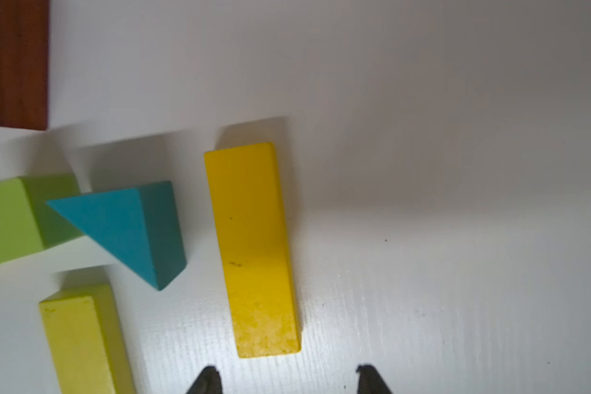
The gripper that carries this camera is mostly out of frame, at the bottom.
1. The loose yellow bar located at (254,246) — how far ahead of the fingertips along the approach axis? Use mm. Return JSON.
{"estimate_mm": 58}
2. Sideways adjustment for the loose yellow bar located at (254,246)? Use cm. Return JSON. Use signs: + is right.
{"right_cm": -1.4}
